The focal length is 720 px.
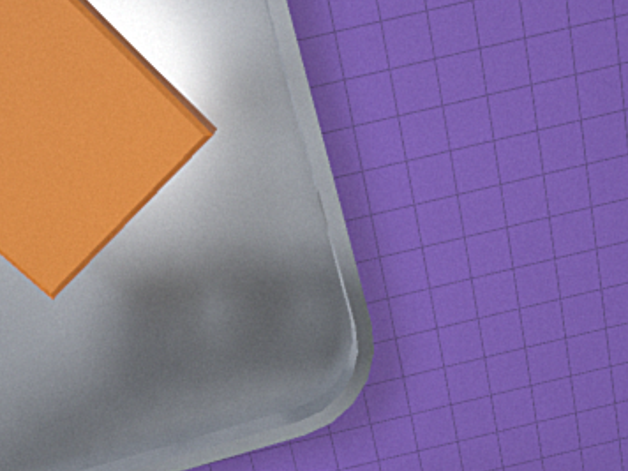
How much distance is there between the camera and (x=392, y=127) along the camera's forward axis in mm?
178

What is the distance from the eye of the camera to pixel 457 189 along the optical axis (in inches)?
7.19

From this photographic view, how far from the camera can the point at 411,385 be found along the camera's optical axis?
0.191 meters

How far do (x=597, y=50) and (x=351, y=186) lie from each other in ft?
0.221

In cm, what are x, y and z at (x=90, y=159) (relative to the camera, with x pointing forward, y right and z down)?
(13.9, -4.3, -1.5)

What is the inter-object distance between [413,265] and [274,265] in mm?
36

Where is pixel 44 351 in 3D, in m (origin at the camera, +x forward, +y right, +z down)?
(0.176, -0.067, 0.029)

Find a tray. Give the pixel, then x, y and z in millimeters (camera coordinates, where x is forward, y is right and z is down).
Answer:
(149, 321), at (178, -41, 21)

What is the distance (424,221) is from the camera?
0.183 m

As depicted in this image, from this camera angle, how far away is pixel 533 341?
19.2 centimetres

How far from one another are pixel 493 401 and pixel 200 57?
0.382ft

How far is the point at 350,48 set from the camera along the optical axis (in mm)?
173

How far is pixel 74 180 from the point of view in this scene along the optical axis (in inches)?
5.47

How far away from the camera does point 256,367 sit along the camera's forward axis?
0.183 m

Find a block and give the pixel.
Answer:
(7, 96)
